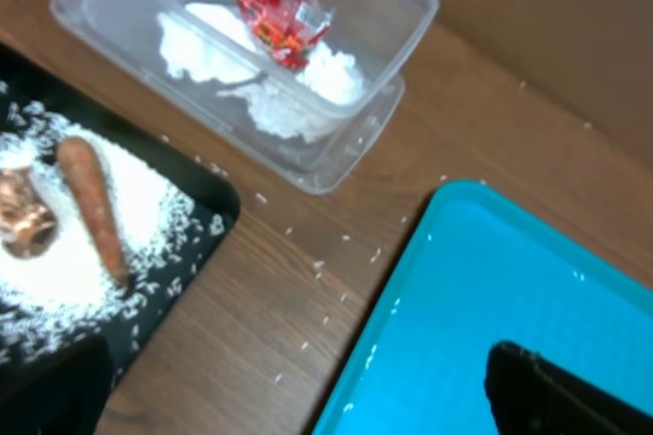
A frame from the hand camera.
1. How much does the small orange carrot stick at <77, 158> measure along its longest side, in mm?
114 mm.
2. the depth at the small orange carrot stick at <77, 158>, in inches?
It's roughly 11.2 in from the lens.
